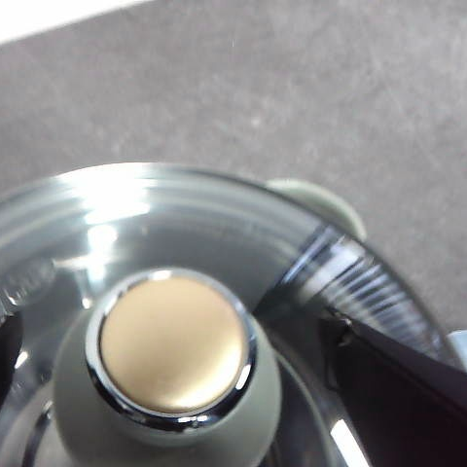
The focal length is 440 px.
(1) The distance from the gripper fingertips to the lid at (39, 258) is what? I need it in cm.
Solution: 10.5
